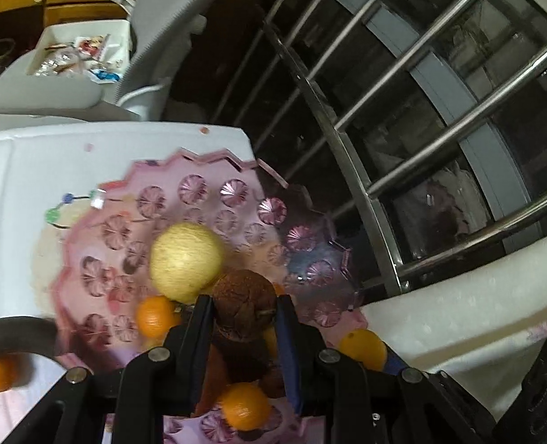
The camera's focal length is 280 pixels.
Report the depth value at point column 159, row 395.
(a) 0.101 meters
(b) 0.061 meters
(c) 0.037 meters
(b)
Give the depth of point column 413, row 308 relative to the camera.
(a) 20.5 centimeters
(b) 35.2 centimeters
(a)
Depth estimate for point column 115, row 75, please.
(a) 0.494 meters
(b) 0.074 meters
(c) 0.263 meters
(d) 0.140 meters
(a)
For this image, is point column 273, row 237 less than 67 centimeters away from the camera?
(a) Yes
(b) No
(a)
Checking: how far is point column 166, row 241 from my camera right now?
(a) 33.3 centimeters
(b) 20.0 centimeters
(b)
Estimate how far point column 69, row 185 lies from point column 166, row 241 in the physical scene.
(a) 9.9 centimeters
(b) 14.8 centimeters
(b)
